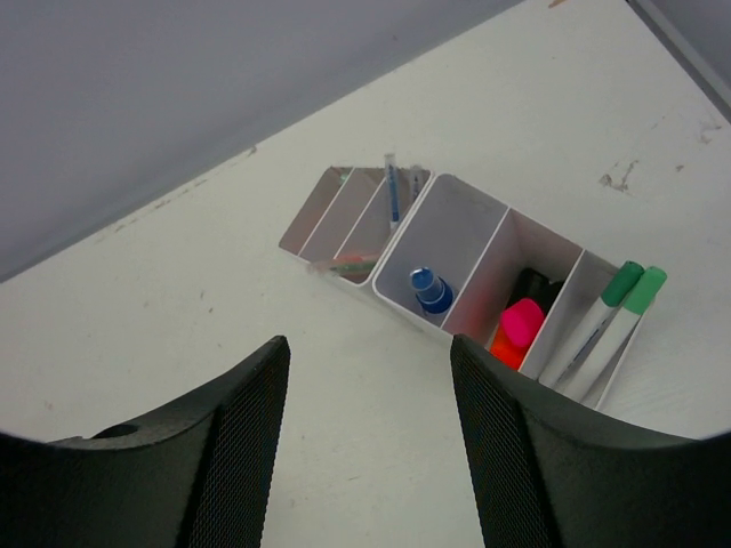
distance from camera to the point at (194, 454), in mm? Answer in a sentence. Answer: The camera is 73 millimeters from the point at (194, 454).
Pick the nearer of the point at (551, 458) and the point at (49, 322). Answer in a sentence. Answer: The point at (551, 458) sits closer.
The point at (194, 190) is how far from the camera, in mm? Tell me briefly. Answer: Roughly 606 millimeters.
